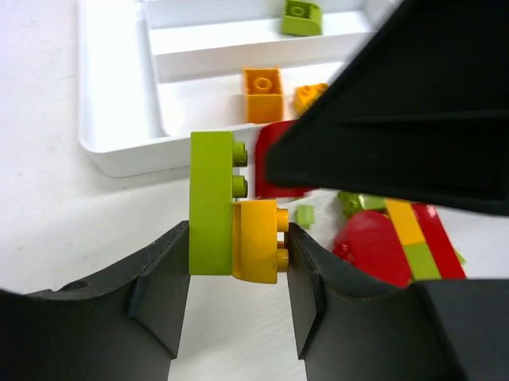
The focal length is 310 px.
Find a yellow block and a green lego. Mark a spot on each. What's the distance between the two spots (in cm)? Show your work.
Yellow block: pixel (258, 257), depth ≈ 12.0 cm
Green lego: pixel (216, 152), depth ≈ 13.6 cm
Offset across the image ≈ 4.6 cm
Depth offset = 13.6 - 12.0 = 1.6 cm
Total distance = √(offset across the image² + depth offset²) = √(4.6² + 1.6²) = 4.9 cm
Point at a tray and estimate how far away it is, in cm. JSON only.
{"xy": [161, 63], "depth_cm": 29.4}
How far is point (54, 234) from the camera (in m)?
0.24
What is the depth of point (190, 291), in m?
0.23
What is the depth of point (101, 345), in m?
0.06
